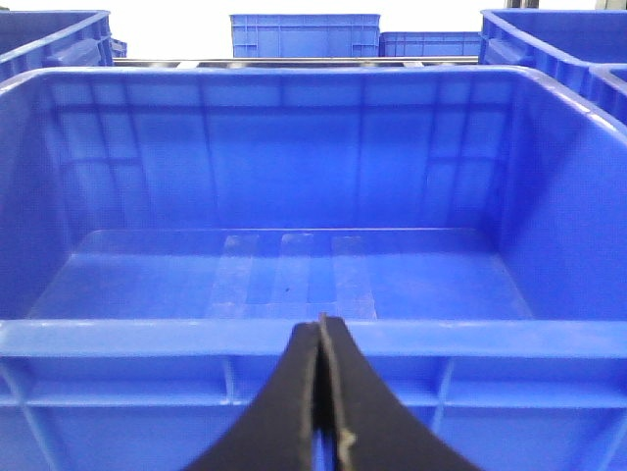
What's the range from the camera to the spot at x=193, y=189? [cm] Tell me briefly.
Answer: Seen from the camera, the spot at x=193, y=189 lies at a depth of 43.7 cm.
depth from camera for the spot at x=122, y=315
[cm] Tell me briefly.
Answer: The spot at x=122, y=315 has a depth from the camera of 36.9 cm.
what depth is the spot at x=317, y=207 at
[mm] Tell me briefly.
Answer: The spot at x=317, y=207 appears at a camera distance of 445 mm.
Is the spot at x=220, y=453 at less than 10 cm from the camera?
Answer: yes
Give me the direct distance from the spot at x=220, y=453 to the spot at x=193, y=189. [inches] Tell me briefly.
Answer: Going straight from the spot at x=220, y=453 to the spot at x=193, y=189 covers 15.3 in.
